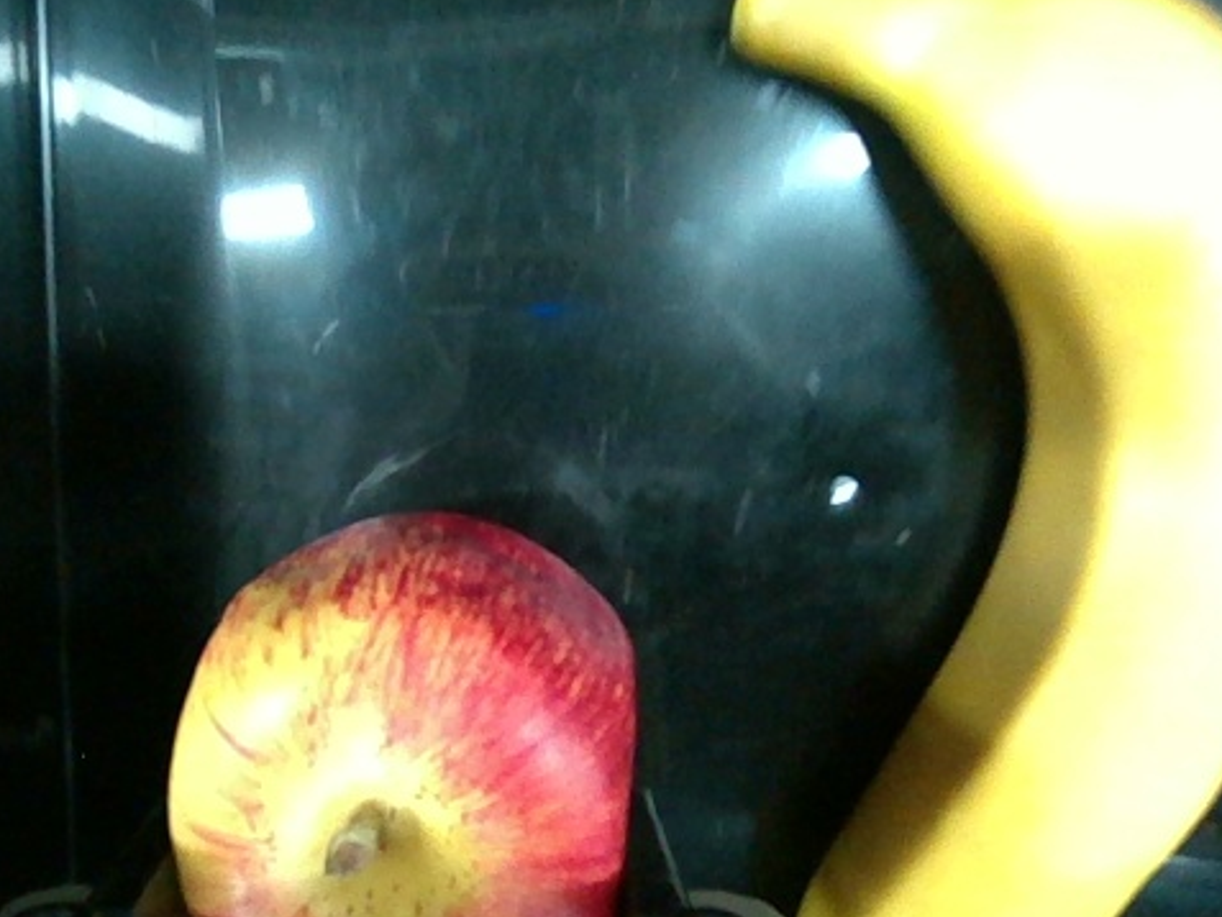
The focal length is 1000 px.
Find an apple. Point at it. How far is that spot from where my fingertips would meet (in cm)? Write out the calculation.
Where the fingertips would meet: at (406, 867), depth ≈ 16.4 cm
Apple: at (403, 777), depth ≈ 12.2 cm
Ahead = object depth - fingertip depth = 12.2 - 16.4 = -4.2 cm
Right of the fingertips ≈ 0.2 cm
Down from the fingertips ≈ -2.7 cm
Straight-line distance = √(ahead² + right² + down²) = √((-4.2)² + 0.2² + (-2.7)²) = 5.0 cm
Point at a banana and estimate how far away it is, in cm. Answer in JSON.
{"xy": [1077, 508], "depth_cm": 14.6}
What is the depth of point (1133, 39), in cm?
13.2
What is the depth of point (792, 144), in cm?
16.7
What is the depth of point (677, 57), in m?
0.167
